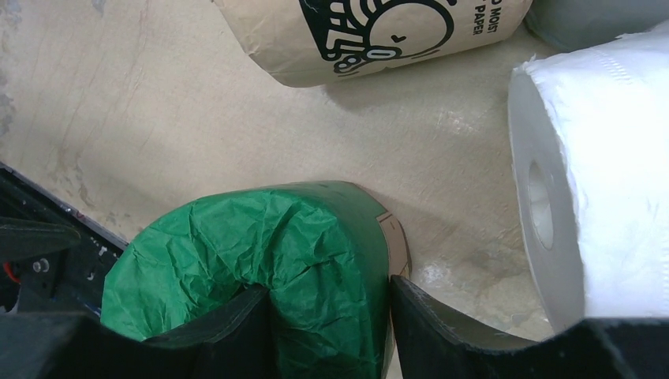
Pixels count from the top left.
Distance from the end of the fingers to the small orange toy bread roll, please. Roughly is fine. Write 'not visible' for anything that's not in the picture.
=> not visible
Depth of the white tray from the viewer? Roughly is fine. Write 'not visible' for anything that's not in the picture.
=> not visible
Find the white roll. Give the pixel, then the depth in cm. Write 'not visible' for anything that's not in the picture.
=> (599, 181), 9 cm
